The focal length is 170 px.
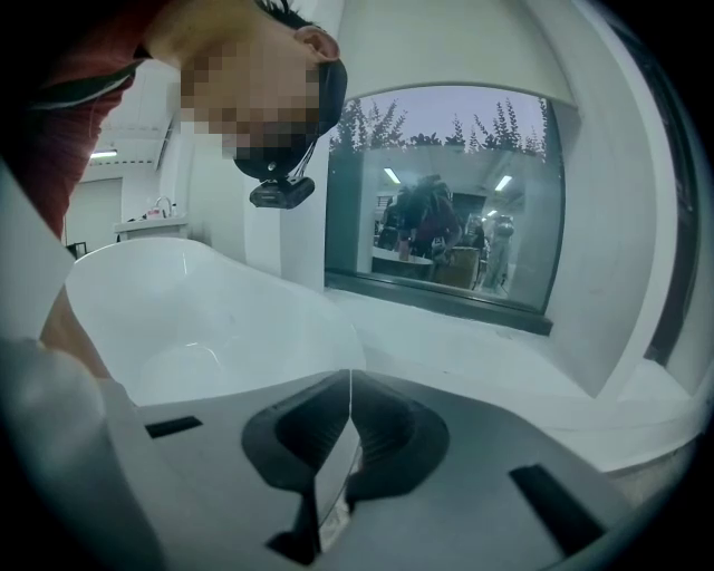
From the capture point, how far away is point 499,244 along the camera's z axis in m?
0.543

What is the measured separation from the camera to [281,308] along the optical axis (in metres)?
0.385

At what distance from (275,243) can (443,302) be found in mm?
548

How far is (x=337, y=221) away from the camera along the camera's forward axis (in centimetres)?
80.6

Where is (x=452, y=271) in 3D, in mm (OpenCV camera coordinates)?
(425, -76, 667)

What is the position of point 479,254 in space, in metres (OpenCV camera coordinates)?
(0.514, -0.142, 0.594)

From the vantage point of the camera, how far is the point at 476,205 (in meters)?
0.541

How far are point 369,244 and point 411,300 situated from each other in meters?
0.374

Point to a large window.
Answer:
(446, 212)

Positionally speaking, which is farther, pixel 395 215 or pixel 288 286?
pixel 395 215

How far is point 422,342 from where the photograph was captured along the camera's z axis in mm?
372

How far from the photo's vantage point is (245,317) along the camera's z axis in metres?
0.477

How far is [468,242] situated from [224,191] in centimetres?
129.4

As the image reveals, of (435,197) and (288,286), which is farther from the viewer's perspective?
(435,197)

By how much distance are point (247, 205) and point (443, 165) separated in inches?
29.37

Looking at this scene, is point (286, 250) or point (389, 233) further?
point (389, 233)

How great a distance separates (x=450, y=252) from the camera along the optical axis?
652 mm

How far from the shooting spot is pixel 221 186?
767 millimetres
